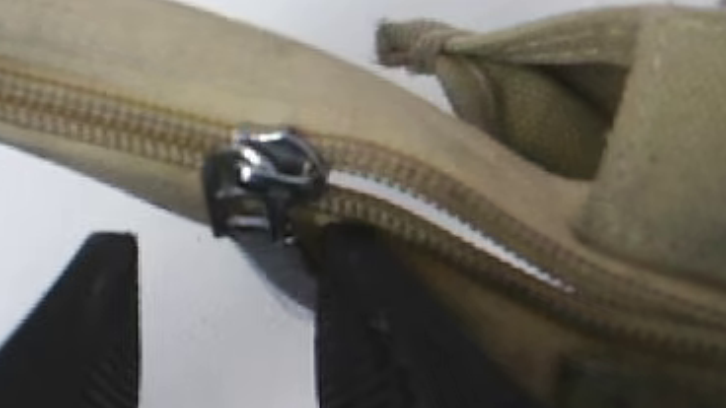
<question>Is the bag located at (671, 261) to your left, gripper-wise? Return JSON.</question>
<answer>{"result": false}</answer>
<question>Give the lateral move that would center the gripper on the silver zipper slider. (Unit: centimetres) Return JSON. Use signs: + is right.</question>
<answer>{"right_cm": 0.3}</answer>
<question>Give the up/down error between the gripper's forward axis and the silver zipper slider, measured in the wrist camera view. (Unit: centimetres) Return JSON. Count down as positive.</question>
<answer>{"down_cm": -2.0}</answer>
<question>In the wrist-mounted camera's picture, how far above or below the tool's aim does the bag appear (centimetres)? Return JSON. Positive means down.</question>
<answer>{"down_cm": -0.9}</answer>
